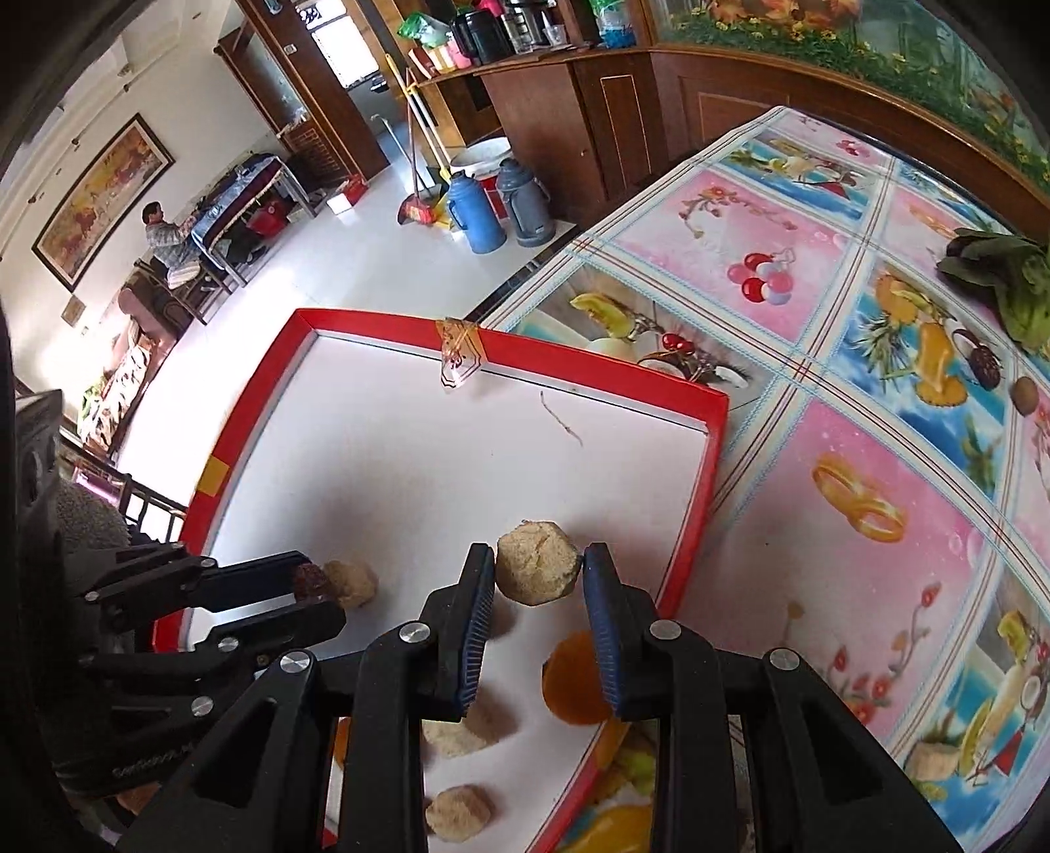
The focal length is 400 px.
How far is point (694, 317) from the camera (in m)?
0.191
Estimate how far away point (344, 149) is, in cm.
231.5
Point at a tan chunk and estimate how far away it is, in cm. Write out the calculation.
Location: (537, 561)
Edges: (538, 521), (538, 604)
Size in pixels = 604 - 521 = 83 px
Physical size ~ 2.5 cm
Depth = focal length * physical size / size in pixels = 400 * 2.5 / 83 = 12.0 cm
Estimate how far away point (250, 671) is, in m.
0.091
